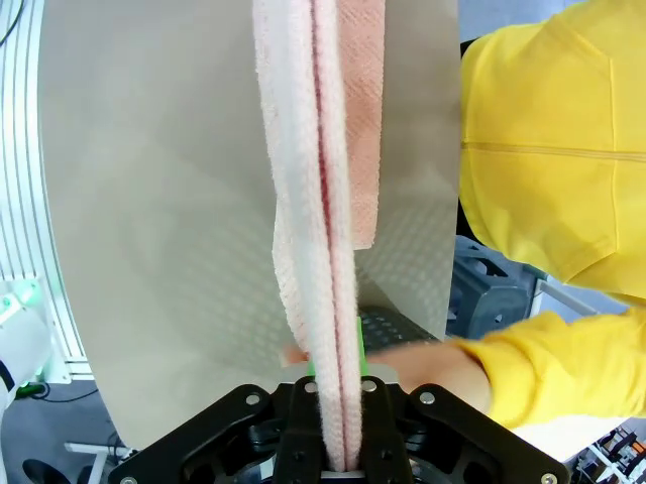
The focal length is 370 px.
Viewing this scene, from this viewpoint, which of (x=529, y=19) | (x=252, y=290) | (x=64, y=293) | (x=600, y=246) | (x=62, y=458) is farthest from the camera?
(x=62, y=458)

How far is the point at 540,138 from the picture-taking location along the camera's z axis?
0.358 metres

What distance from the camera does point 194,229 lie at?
1.505 feet

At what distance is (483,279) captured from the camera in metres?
1.227

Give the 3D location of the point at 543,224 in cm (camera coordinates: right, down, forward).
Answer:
(27.2, -3.0, 39.6)

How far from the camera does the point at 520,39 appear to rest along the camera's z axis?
0.380 meters

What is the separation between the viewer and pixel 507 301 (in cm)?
120.9

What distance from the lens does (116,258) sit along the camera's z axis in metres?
0.445

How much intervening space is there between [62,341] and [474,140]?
838 mm

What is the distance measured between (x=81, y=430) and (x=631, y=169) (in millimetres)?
2358

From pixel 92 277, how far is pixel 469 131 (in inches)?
23.13

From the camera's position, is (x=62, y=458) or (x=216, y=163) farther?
(x=62, y=458)

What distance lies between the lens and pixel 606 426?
948 millimetres

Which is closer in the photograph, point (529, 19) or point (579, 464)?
point (529, 19)

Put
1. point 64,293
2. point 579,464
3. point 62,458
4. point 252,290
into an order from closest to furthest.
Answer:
point 252,290
point 64,293
point 62,458
point 579,464

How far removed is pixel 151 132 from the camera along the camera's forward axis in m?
0.411

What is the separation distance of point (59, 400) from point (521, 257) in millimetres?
2132

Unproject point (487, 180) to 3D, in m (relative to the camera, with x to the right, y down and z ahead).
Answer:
(0.234, -0.097, 0.483)

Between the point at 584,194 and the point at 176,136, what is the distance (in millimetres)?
484

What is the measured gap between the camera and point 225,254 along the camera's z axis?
0.477m

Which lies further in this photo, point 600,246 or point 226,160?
point 226,160

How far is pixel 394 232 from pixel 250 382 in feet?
1.053

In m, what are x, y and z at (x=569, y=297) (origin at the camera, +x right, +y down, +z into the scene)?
(1.321, 0.267, 1.641)
